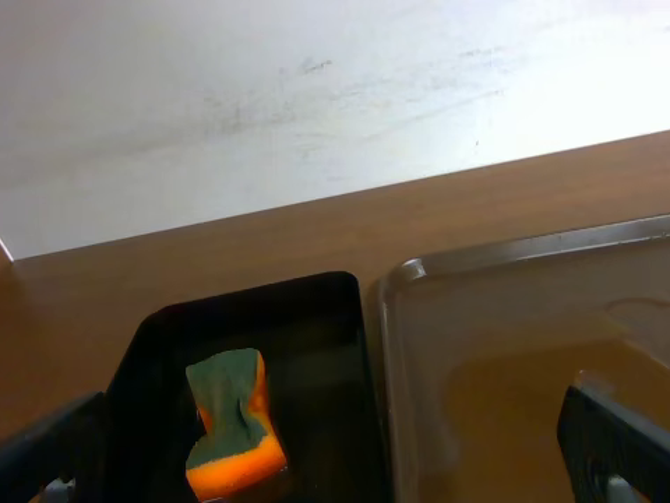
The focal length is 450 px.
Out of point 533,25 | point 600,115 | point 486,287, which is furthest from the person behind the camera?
point 600,115

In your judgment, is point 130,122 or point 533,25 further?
point 130,122

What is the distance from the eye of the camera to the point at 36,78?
0.57 m

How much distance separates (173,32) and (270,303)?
0.37 meters

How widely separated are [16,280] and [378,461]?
0.60 meters

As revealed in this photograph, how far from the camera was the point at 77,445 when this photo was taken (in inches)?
3.37

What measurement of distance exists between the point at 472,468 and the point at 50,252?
69.5 cm

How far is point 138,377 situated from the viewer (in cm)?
34.6

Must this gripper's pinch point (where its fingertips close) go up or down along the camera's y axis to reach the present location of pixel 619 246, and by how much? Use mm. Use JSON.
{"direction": "up", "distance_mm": 38}

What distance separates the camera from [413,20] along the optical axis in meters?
0.52

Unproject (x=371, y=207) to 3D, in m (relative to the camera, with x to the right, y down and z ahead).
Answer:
(0.047, -0.055, 0.572)

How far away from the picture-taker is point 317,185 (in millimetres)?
630

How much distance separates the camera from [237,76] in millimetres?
560

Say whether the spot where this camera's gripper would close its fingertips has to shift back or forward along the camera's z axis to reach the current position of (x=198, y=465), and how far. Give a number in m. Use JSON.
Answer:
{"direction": "forward", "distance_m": 0.163}

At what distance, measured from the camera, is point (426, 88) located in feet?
1.84

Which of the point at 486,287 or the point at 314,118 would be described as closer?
the point at 486,287

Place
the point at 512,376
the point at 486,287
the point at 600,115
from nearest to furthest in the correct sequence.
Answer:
the point at 512,376, the point at 486,287, the point at 600,115

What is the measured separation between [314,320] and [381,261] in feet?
0.34

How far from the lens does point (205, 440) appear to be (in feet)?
0.89

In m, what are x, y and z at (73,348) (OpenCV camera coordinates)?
(-0.259, 0.096, 0.449)

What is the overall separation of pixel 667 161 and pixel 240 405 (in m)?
0.52

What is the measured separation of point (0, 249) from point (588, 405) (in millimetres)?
828

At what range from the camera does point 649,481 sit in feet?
0.23

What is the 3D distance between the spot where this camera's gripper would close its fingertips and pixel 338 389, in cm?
23.7

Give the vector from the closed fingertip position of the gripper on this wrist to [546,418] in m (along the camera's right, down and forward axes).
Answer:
(0.126, 0.065, 0.171)

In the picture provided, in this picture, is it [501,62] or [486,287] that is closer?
[486,287]

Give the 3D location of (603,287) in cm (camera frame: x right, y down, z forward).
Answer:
(21.1, 2.8, 35.1)
